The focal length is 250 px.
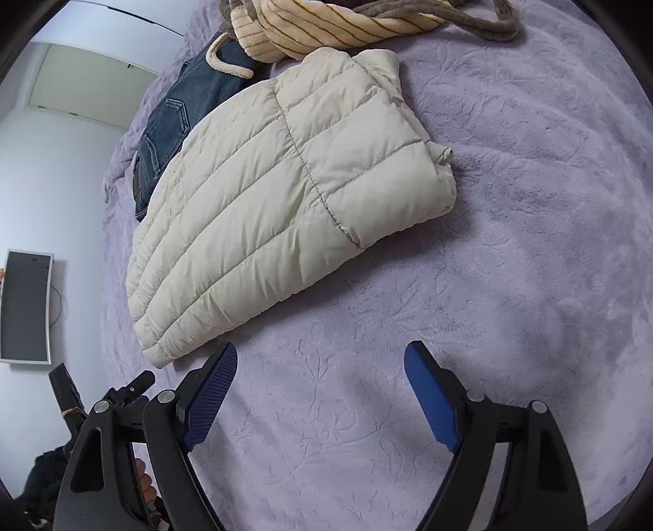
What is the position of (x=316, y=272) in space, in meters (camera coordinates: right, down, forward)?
(-0.003, -0.004, 0.161)

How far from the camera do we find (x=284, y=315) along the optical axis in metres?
0.199

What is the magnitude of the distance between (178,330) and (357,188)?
225mm

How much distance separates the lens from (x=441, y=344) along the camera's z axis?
13.2 centimetres

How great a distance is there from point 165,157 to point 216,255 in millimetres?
311

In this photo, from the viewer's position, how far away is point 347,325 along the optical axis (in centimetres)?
16.5

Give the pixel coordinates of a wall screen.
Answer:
[27, 306]

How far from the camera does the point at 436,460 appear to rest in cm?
11.7

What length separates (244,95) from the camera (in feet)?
0.623

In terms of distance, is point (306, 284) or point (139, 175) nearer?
point (306, 284)

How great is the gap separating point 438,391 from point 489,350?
0.224 feet

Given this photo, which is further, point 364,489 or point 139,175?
point 139,175

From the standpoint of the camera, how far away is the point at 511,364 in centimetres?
10.7

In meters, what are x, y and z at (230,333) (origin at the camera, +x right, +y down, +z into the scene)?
(-0.091, 0.056, 0.234)

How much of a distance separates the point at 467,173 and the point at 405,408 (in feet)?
0.531

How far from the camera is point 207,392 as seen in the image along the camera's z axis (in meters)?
0.081

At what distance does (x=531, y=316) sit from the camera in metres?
0.106

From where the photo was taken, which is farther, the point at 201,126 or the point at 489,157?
the point at 201,126

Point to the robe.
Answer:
(347, 24)
